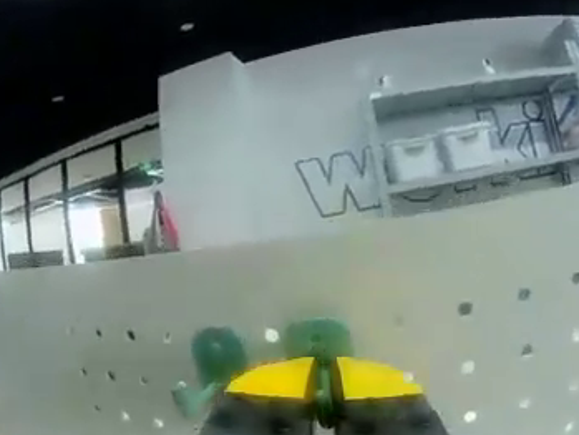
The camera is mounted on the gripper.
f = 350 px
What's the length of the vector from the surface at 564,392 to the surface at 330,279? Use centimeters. 12.1 cm
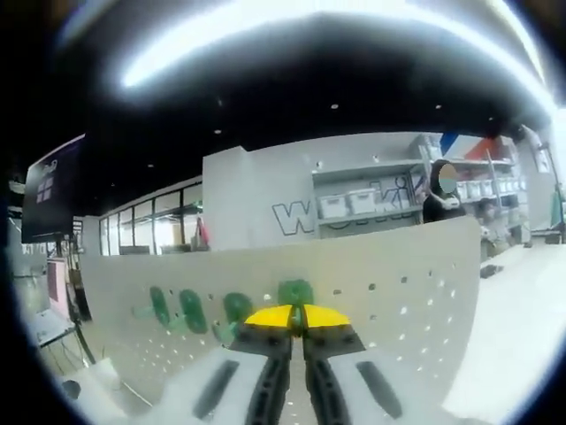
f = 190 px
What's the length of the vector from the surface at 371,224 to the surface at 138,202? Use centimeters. 567.7 cm
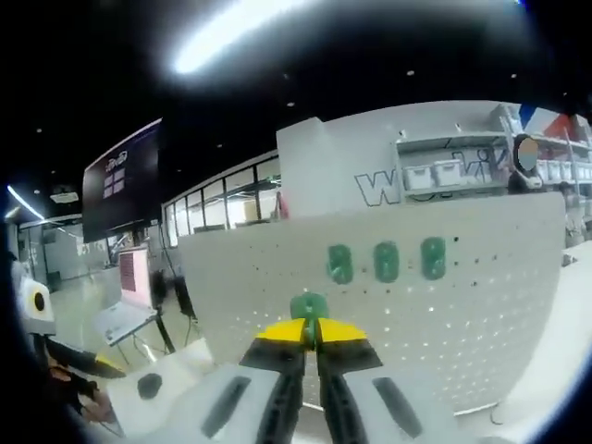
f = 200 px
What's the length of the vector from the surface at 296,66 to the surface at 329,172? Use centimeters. 151.2 cm
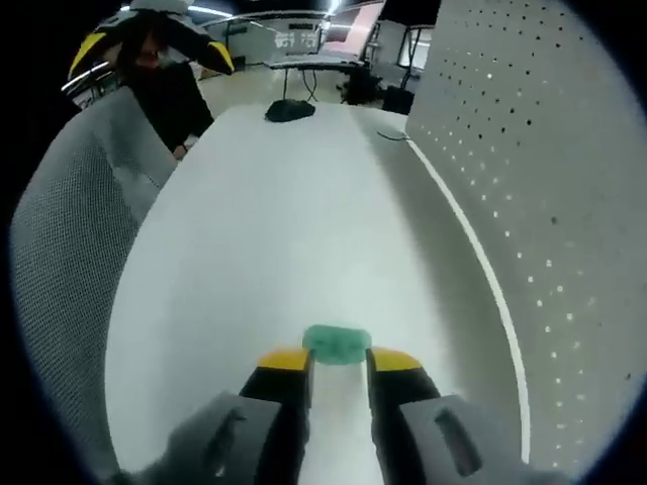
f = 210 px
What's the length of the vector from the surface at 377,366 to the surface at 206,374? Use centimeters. 11.2 cm
